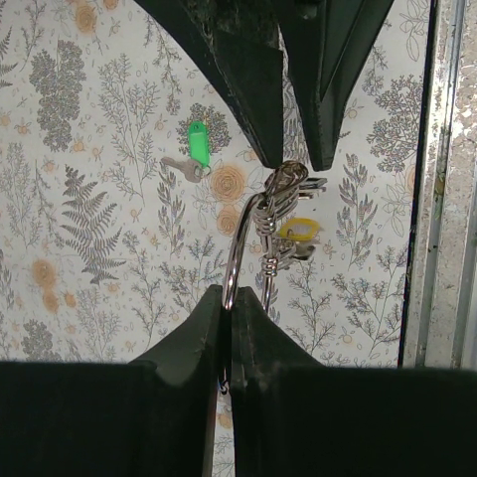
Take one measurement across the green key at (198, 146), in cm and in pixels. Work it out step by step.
Physical size ≈ 4.5 cm
Opposite edges: (196, 121), (200, 165)
Apparent size = √((200 - 196)² + (165 - 121)²) = 44 px
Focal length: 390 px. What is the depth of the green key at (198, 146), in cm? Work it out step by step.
Depth = focal length × physical size / apparent size = 390 × 4.5 / 44 = 39.9 cm
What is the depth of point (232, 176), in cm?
40.4
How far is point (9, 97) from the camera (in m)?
0.50
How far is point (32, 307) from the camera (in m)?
0.57
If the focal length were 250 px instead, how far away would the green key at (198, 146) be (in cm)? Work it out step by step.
Depth = focal length × physical size / apparent size = 250 × 4.5 / 44 = 25.6 cm
